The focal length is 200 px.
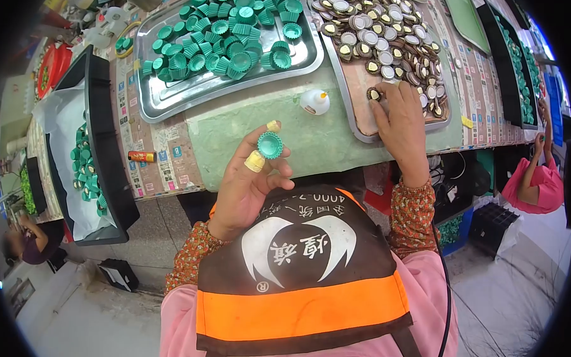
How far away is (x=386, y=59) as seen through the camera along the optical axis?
10.34 inches

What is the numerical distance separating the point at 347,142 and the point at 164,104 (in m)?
0.35

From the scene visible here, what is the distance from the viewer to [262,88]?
11.93 inches

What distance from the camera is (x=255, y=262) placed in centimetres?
23.6

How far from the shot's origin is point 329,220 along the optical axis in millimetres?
279

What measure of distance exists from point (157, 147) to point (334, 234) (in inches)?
14.27

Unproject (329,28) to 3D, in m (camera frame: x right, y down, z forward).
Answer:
(0.075, -0.251, 0.248)

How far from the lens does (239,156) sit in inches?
9.98

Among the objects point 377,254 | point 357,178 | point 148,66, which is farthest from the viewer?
point 357,178

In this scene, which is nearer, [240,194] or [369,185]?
[240,194]

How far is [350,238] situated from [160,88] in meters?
0.43

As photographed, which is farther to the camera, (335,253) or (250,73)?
(250,73)

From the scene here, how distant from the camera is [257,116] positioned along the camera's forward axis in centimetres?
31.7

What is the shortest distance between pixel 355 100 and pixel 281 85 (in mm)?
131

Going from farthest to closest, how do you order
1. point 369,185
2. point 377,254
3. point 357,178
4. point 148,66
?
1. point 369,185
2. point 357,178
3. point 148,66
4. point 377,254

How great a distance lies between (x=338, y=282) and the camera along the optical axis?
19.9cm

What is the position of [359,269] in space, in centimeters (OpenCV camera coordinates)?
(8.9, 10.9, 20.3)

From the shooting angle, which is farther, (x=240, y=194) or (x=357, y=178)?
(x=357, y=178)

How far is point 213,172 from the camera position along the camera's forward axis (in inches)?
13.34

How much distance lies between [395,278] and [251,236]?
0.20m

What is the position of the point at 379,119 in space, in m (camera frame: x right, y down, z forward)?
(0.151, -0.096, 0.277)

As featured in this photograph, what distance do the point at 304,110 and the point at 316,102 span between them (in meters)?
0.07

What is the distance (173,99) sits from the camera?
0.997 feet
